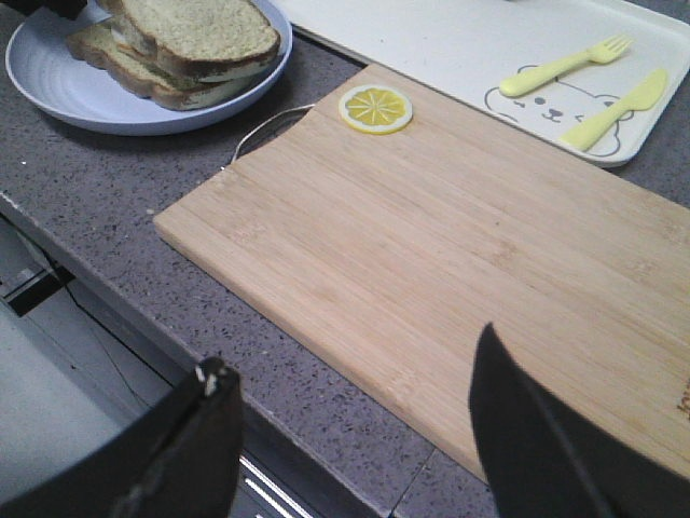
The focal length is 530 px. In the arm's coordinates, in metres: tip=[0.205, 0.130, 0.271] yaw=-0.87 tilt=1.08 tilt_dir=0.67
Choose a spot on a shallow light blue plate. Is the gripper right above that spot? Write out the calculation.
Shallow light blue plate: at (78, 92)
Spot straight below the gripper: below the image
Error right in the image: about -0.210 m
Error up in the image: about 0.329 m
Image right, in the arm's axes = (cos(yaw), sin(yaw)) = (cos(-0.87), sin(-0.87)) = (0.645, -0.764)
Image up, in the arm's axes = (-sin(yaw), cos(yaw)) = (0.764, 0.645)
Move = error right * image right + error up * image up = -0.210 * (0.645, -0.764) + 0.329 * (0.764, 0.645) = (0.116, 0.373) m
New position = tip + move = (0.205, 0.130) + (0.116, 0.373) = (0.321, 0.503) m
Length of the move = sqrt(0.116^2 + 0.373^2) = 0.391 m
Lined up (within 0.02 m)? 0.391 >= 0.02, so no
